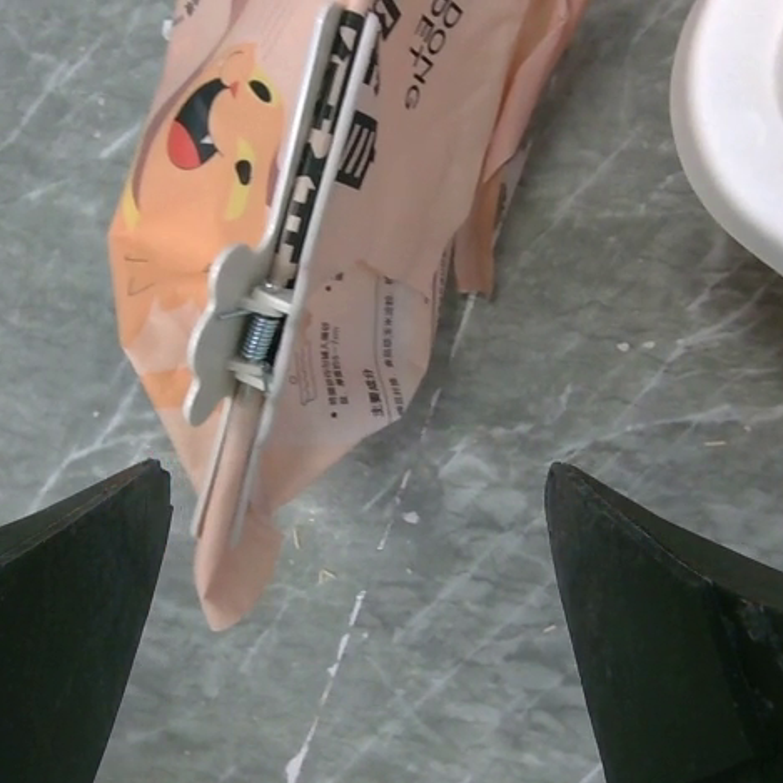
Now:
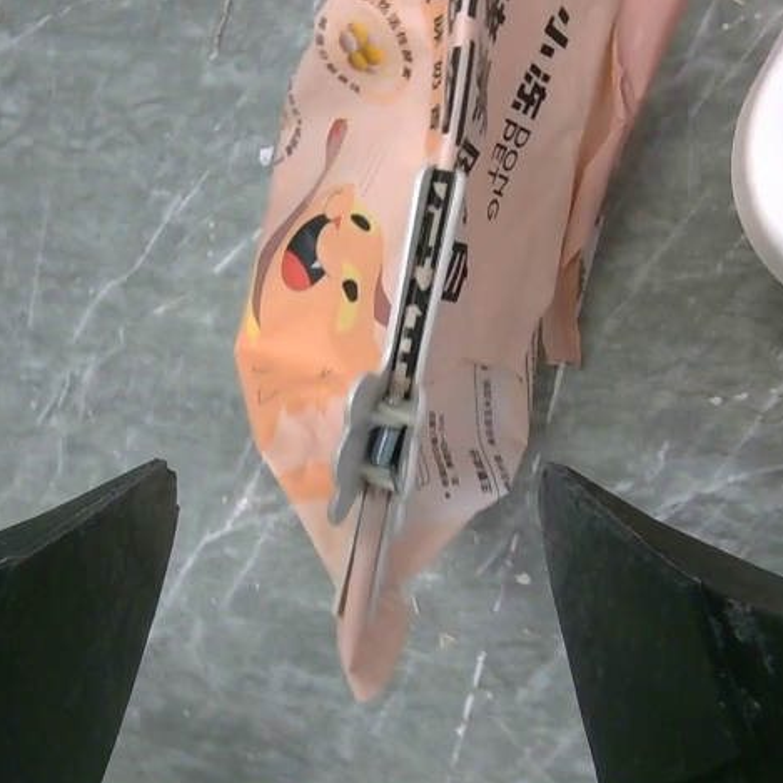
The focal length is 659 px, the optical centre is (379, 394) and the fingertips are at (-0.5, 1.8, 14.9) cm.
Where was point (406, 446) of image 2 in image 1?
[282, 339]
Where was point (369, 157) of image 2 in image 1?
[276, 12]
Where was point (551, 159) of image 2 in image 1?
[482, 51]
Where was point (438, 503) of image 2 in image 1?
[323, 422]
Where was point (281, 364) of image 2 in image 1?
[159, 254]
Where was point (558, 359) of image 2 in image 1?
[469, 288]
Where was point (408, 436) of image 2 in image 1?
[285, 327]
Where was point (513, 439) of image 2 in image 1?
[412, 364]
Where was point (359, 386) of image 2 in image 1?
[228, 258]
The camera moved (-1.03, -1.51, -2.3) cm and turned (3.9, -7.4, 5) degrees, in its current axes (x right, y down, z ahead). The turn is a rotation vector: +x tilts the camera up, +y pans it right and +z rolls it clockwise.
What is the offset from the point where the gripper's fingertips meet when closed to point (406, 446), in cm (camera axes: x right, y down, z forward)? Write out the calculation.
In image 1: (282, 339)
Lens distortion: small
Corrected for the turn = (282, 339) rotated by (-3.9, 7.4, -5) degrees = (365, 389)
Disparity in y = 389 - 446 = -57 px
Pixels from centre = 389 - 394 = -5 px
Depth = (focal length * move down - pixels from centre * move ahead) / disparity = (659 * (-1.51) - (-5) * (-2.3)) / (-57) = (-995.09 - 11.5) / (-57) = -1006.59 / (-57) = 17.7 cm
Right of the camera = (x - centre x) * depth / focal length = (406 - 379) * 17.7 / 659 = 0.7 cm
Down from the camera = (y - centre y) * depth / focal length = (446 - 394) * 17.7 / 659 = 1.4 cm
From the fingertips = (right, down, depth) - fingertips = (0.7, 1.4, 17.7) - (-0.5, 1.8, 14.9) = (1.2, -0.4, 2.8) cm
If I closed now, would that point be between the fingertips? no
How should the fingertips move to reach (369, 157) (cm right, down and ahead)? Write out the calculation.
In image 1: (276, 12)
Lens distortion: small
Corrected for the turn = (276, 12) rotated by (-3.9, 7.4, -5) degrees = (335, 81)
Disparity in y = 81 - 157 = -76 px
Pixels from centre = 81 - 394 = -313 px
Depth = (focal length * move down - pixels from centre * move ahead) / disparity = (659 * (-1.51) - (-313) * (-2.3)) / (-76) = (-995.09 - 719.9) / (-76) = -1714.99 / (-76) = 22.6 cm
Right of the camera = (x - centre x) * depth / focal length = (369 - 379) * 22.6 / 659 = -0.3 cm
Down from the camera = (y - centre y) * depth / focal length = (157 - 394) * 22.6 / 659 = -8.1 cm
From the fingertips = (right, down, depth) - fingertips = (-0.3, -8.1, 22.6) - (-0.5, 1.8, 14.9) = (0.2, -9.9, 7.7) cm
If I closed now, would that point be between the fingertips? no
